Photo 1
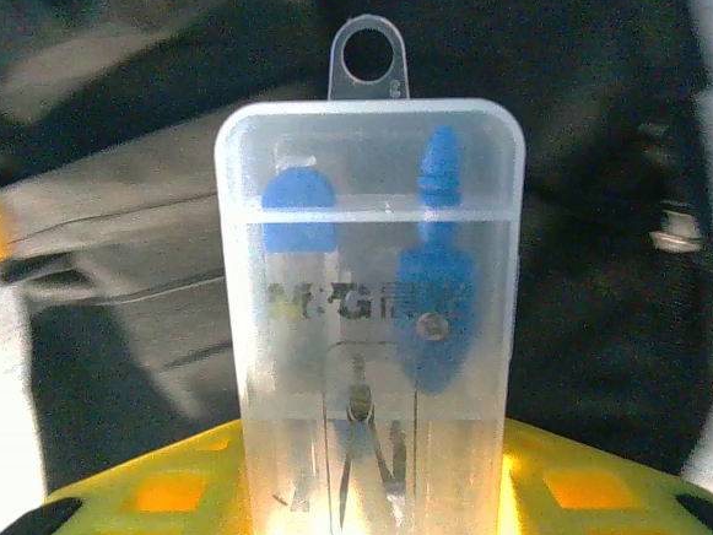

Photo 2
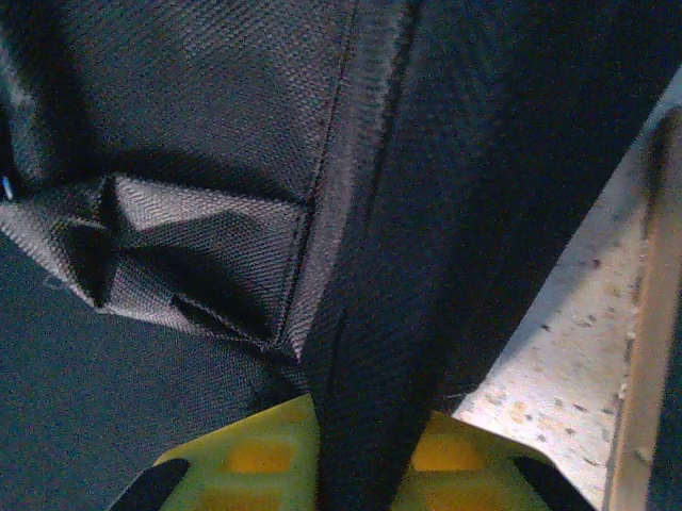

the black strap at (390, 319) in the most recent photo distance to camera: 56 millimetres.
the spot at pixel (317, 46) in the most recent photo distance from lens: 101 millimetres.
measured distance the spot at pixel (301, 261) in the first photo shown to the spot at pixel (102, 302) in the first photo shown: 202 millimetres.
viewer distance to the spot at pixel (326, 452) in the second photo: 67 millimetres.
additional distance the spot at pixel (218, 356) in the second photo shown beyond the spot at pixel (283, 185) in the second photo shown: 21 millimetres.
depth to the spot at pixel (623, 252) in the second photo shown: 97 millimetres.
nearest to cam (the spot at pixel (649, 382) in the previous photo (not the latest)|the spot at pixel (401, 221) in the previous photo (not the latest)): The spot at pixel (401, 221) in the previous photo (not the latest).
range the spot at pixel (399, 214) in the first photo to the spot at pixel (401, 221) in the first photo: 1 millimetre.
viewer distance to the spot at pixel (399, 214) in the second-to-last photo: 61 millimetres.
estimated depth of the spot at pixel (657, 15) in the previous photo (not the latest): 133 millimetres.
